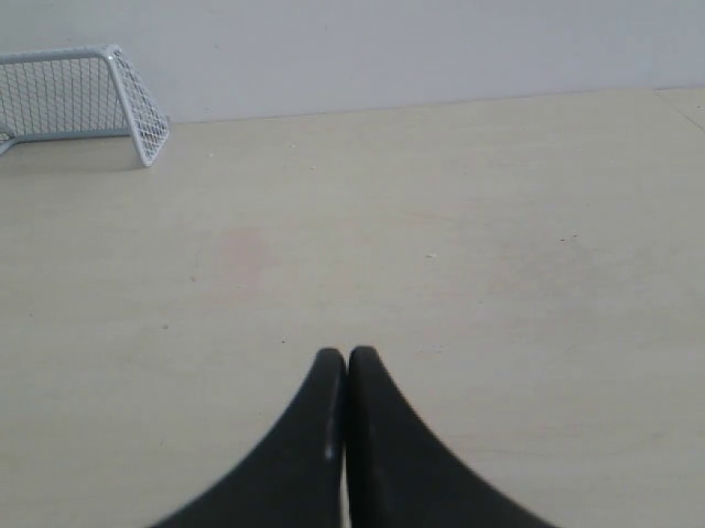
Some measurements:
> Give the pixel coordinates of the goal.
(83, 98)
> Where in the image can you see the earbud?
I can't spot any earbud.
